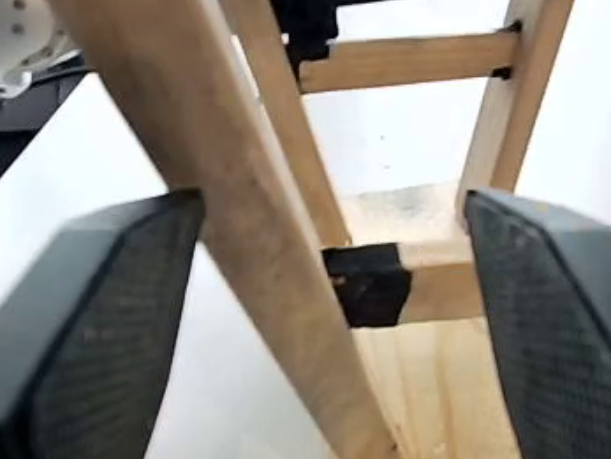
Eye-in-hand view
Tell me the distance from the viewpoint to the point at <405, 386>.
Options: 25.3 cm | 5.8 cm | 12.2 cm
25.3 cm

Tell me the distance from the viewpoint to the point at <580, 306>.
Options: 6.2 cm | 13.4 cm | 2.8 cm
6.2 cm

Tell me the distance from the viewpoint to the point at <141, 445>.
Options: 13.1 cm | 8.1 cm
8.1 cm

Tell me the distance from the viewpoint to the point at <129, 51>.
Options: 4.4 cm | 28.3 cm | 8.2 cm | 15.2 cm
8.2 cm

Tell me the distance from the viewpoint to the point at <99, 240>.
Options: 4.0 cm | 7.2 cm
7.2 cm

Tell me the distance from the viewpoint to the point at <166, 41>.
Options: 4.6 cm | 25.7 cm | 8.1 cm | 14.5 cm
8.1 cm

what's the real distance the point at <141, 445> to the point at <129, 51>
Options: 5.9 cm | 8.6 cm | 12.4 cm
5.9 cm

